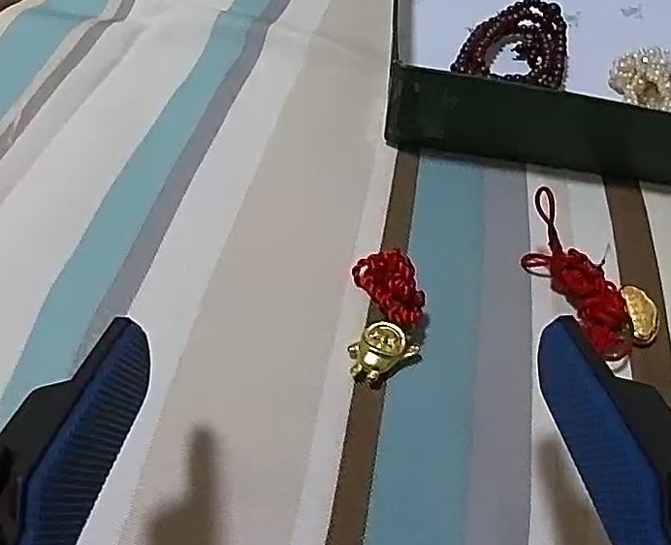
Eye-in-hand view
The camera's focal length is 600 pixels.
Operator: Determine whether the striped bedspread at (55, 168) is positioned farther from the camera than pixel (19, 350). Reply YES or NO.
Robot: YES
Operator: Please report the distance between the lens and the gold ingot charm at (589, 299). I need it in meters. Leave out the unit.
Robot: 0.169
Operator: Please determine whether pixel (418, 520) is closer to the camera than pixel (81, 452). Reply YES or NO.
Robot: NO
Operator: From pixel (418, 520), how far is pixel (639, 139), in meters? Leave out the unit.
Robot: 0.153
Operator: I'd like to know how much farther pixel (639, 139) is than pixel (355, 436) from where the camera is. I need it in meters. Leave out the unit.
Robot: 0.048
